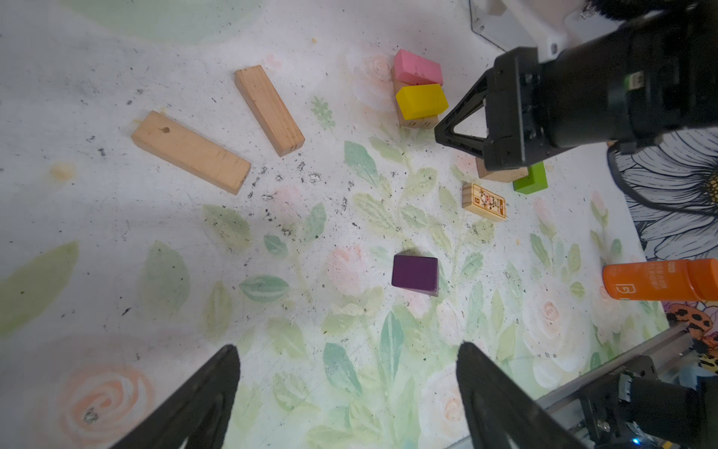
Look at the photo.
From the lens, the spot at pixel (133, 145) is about 186 mm away.
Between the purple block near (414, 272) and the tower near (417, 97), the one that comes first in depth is the purple block.
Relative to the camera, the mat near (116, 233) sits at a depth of 170 mm.
